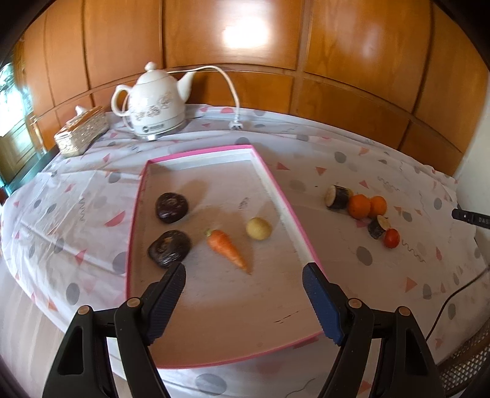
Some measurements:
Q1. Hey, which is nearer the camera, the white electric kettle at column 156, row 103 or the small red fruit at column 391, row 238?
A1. The small red fruit is closer to the camera.

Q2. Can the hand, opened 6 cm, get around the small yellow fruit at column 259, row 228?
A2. Yes.

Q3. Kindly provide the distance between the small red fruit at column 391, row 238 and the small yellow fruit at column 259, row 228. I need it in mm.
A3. The distance is about 210 mm.

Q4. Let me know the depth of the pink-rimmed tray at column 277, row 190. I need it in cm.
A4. Roughly 24.4 cm.

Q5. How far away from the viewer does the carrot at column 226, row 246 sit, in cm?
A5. The depth is 19.8 cm.

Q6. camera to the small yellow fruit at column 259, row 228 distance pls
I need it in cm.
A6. Depth: 21.0 cm.

